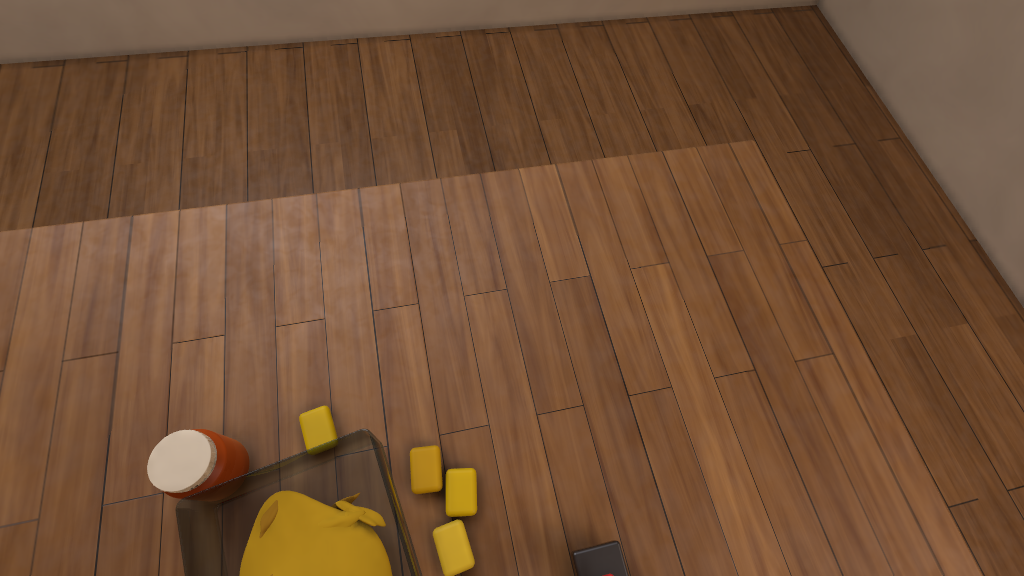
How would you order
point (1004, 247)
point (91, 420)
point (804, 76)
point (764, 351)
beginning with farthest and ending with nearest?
point (804, 76) > point (1004, 247) > point (764, 351) > point (91, 420)

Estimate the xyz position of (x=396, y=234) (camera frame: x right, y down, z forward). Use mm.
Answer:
(-243, -113, 1060)

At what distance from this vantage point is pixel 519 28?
8.041 feet

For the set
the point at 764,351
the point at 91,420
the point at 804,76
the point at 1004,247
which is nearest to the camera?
the point at 91,420

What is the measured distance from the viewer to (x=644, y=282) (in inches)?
41.87

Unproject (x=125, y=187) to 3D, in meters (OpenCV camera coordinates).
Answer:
(-1.450, -0.377, 1.889)

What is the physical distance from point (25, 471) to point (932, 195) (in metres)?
3.082

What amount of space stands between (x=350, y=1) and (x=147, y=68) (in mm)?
907

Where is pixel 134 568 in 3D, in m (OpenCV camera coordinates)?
(-0.579, 0.430, 0.772)

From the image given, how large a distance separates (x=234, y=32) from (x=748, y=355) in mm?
2388

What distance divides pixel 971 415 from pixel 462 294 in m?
1.959

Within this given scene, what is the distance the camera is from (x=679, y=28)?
100.61 inches

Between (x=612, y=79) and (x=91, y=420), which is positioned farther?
(x=612, y=79)

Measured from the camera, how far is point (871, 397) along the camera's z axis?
0.998m

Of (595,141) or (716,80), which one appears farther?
(716,80)

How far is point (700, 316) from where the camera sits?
1041mm

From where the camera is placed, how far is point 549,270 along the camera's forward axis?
3.464 feet

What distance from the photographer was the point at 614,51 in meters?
2.441

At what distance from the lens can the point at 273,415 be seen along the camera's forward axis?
885 millimetres

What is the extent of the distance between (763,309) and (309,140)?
1.803 m

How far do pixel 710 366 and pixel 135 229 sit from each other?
46.56 inches

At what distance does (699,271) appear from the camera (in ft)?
3.567

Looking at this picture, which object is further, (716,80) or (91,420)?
(716,80)
